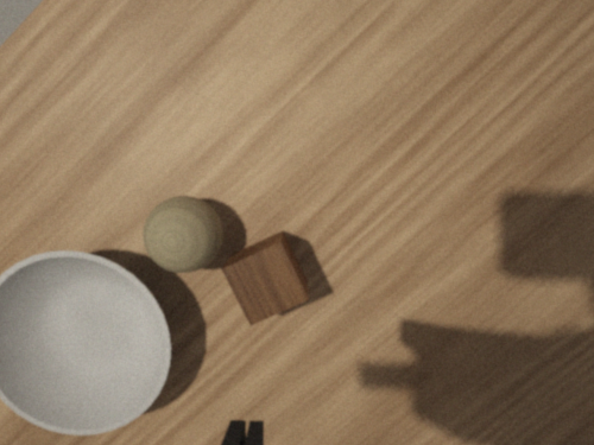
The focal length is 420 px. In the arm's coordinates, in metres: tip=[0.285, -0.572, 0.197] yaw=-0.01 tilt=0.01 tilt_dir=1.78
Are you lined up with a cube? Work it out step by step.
Cube: at (266, 278)
Where the gripper would land: (274, 287)
Gap right in the image ≈ -0.004 m
Gap up in the image ≈ 0.005 m
Image right, in the arm's axes = (cos(yaw), sin(yaw)) = (cos(-0.01), sin(-0.01)) = (1.000, -0.010)
Image up, in the arm's axes = (-sin(yaw), cos(yaw)) = (0.010, 1.000)
Move = gap right × image right + gap up × image up = -0.004 × (1.000, -0.010) + 0.005 × (0.010, 1.000) = (-0.004, 0.005) m
New position = tip + move = (0.285, -0.572) + (-0.004, 0.005) = (0.281, -0.567) m
Length of the move = √((-0.004)² + 0.005²) = 0.006 m
Lined up (within 0.02 m)? 0.006 < 0.02, so yes
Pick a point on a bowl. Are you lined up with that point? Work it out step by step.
Bowl: at (73, 342)
Where the gripper would land: (274, 287)
Gap right in the image ≈ -0.118 m
Gap up in the image ≈ -0.045 m
Image right, in the arm's axes = (cos(yaw), sin(yaw)) = (cos(-0.01), sin(-0.01)) = (1.000, -0.010)
Image up, in the arm's axes = (-sin(yaw), cos(yaw)) = (0.010, 1.000)
Move = gap right × image right + gap up × image up = -0.118 × (1.000, -0.010) + (-0.045) × (0.010, 1.000) = (-0.118, -0.044) m
New position = tip + move = (0.285, -0.572) + (-0.118, -0.044) = (0.167, -0.616) m
Length of the move = √((-0.118)² + (-0.044)²) = 0.126 m
Lined up (within 0.02 m)? 0.126 ≥ 0.02, so no
